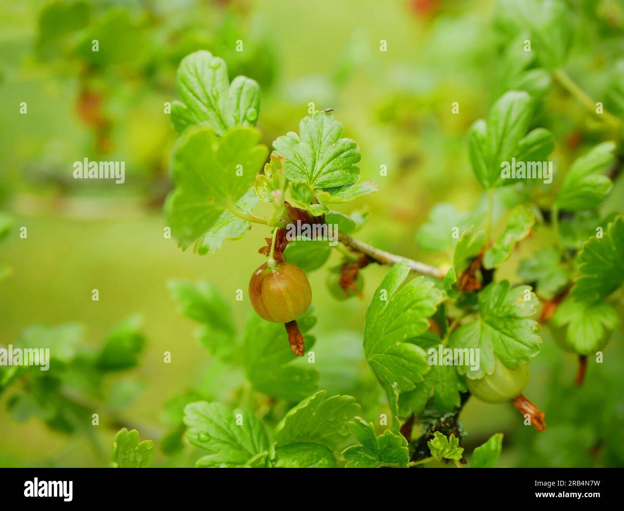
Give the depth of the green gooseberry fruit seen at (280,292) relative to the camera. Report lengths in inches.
Roughly 7.0 in from the viewpoint.

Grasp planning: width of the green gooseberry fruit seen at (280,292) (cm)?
Probably around 1.5 cm.

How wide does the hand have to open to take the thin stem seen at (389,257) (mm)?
3 mm or so.

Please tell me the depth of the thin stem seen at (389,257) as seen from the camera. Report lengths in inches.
7.7 in from the camera.

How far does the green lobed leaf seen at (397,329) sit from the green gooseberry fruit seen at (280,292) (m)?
My estimate is 0.029 m.

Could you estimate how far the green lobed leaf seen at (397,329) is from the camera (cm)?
Estimated at 18.0 cm.

